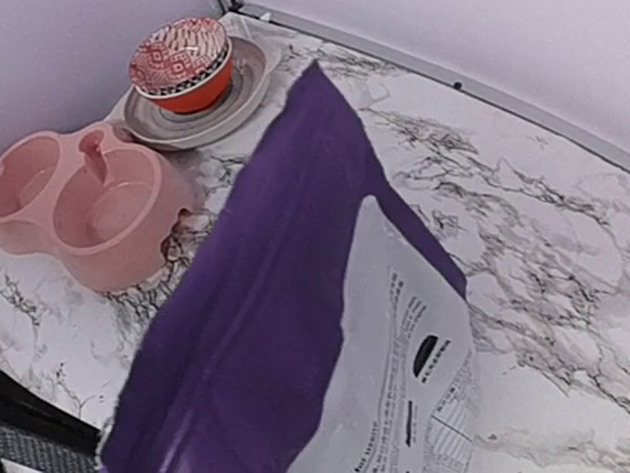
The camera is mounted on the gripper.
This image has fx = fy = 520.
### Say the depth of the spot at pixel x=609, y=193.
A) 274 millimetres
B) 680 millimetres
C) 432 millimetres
C)

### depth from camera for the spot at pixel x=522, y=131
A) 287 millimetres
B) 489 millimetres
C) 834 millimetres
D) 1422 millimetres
B)

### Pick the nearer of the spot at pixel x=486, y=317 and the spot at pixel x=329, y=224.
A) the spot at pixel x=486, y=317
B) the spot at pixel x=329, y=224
B)

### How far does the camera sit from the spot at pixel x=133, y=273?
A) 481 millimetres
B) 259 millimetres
A)

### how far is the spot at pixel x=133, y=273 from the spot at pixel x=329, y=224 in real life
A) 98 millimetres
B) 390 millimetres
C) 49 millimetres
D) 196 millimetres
B)

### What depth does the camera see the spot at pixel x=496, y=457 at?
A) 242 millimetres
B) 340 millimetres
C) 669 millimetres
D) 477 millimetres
B)

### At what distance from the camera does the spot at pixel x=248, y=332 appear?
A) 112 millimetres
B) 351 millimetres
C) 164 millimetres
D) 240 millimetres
A)

